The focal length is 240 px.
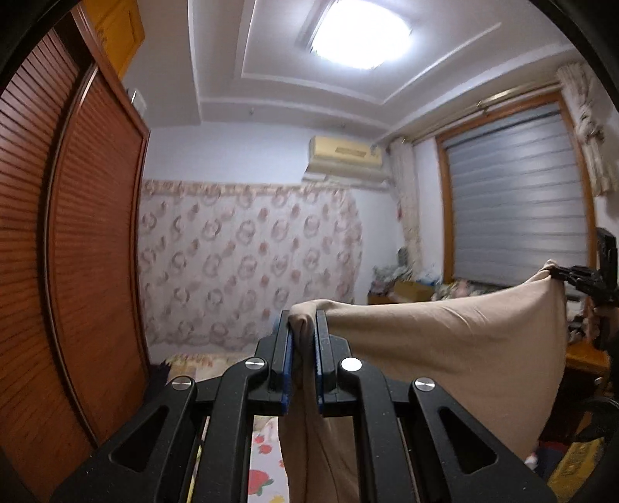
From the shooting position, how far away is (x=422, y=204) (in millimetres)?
2148

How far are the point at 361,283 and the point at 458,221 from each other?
1145 mm

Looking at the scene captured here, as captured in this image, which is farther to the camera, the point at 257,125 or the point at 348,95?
the point at 257,125

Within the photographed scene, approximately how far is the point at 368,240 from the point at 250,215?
119.9 centimetres

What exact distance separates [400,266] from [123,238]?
237.9cm

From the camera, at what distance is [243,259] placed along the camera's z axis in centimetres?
205.5

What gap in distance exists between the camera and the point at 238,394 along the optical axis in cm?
6.2

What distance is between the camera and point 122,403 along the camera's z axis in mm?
646

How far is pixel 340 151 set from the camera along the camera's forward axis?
2096mm

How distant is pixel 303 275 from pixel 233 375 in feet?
7.026

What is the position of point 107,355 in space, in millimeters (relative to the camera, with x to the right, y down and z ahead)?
(-746, 364, 631)

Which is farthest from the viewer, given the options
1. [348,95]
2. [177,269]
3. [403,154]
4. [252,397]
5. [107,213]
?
[403,154]

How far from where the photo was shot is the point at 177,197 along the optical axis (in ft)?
6.006

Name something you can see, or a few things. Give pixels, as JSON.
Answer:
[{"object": "beige garment", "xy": [445, 348]}]

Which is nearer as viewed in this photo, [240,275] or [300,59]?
[300,59]

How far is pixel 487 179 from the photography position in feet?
4.753

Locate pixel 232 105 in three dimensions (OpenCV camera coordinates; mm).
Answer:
(-595, -1316, 1661)

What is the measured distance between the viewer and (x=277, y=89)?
5.084 feet
